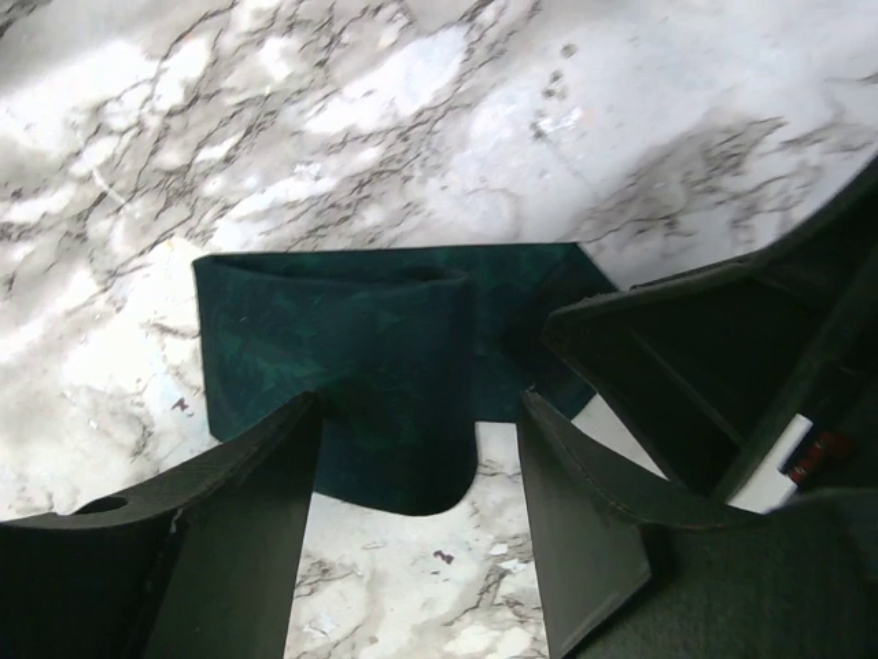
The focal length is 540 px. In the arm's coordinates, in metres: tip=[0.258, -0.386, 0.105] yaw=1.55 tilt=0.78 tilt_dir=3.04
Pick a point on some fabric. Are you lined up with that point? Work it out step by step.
Fabric: at (416, 343)
Spot straight below the gripper: (418, 401)
Offset right in the picture: about 0.000 m
Offset up in the picture: about 0.016 m
Picture right, in the arm's axes = (cos(yaw), sin(yaw)) = (cos(1.55), sin(1.55)) = (0.021, 1.000)
Picture up, in the arm's axes = (-sin(yaw), cos(yaw)) = (-1.000, 0.021)
Move = offset right * picture right + offset up * picture up = 0.000 * (0.021, 1.000) + 0.016 * (-1.000, 0.021) = (-0.016, 0.000) m
Goal = tip + move = (0.258, -0.386) + (-0.016, 0.000) = (0.242, -0.386) m
Distance to move = sqrt((-0.016)^2 + 0.000^2) = 0.016 m
Lined up (within 0.02 m)? 0.016 < 0.02, so yes
